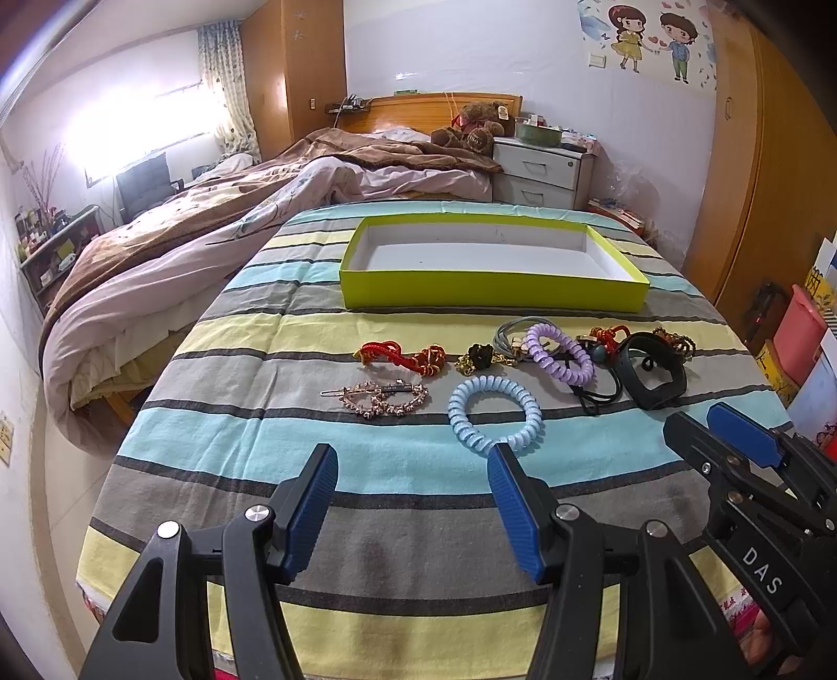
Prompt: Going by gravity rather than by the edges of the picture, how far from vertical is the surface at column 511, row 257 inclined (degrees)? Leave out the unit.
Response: 89

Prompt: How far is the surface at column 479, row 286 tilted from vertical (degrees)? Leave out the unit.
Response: 3

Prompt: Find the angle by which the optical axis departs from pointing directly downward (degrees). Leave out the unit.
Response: 50

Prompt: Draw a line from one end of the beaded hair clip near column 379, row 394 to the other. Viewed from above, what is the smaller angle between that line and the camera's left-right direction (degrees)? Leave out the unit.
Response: 2

